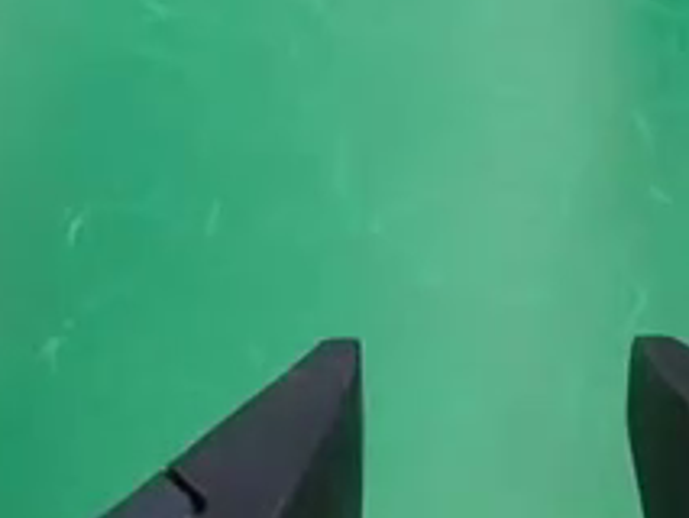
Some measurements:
estimated depth of the point at (457, 192):
0.356 metres
the point at (11, 30) depth value:
0.468 metres
depth at the point at (179, 441):
0.323 metres
lens-to-point at (674, 4) distance:
0.385 metres
the point at (525, 169) z-depth:
0.355 metres
distance between the point at (231, 179) and the point at (11, 30):
0.155 metres
d(the point at (674, 4), the point at (457, 192)):
0.116 metres
